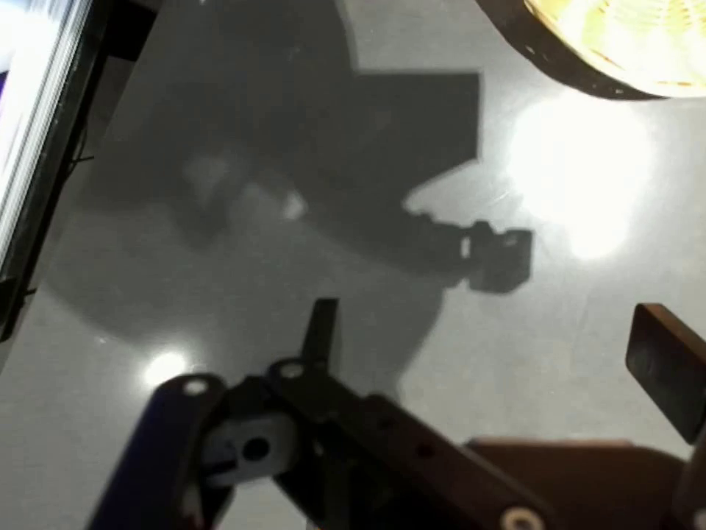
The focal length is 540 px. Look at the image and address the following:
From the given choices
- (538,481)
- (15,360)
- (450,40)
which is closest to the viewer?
(538,481)

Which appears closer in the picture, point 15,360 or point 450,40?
point 450,40

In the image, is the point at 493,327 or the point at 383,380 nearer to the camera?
the point at 493,327

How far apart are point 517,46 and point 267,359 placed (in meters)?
0.254

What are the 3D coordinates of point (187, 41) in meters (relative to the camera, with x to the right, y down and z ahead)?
(-0.101, -0.137, 0.339)

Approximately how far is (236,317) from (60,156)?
0.750ft

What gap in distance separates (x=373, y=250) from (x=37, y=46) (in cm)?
28.8

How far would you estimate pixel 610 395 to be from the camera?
33.3 cm

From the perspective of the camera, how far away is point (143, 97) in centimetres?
35.2

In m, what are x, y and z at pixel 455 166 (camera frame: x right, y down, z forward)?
(0.062, -0.060, 0.324)

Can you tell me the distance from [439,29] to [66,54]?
11.28 inches

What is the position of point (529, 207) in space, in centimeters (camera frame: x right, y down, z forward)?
(10.7, -3.5, 32.0)

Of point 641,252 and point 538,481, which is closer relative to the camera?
point 538,481

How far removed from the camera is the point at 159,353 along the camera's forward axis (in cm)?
39.0

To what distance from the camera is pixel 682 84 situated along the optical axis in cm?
23.9

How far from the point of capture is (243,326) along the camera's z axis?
0.373 meters

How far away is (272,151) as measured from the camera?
0.343 m

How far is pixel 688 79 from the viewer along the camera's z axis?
0.242 metres

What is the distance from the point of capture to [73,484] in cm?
42.6

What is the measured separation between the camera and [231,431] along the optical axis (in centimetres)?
10.9

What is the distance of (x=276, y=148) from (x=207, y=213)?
0.210 feet

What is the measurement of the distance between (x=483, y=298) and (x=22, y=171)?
37.2cm

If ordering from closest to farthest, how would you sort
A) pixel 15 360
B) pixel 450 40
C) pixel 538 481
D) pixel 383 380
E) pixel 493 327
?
pixel 538 481, pixel 450 40, pixel 493 327, pixel 383 380, pixel 15 360
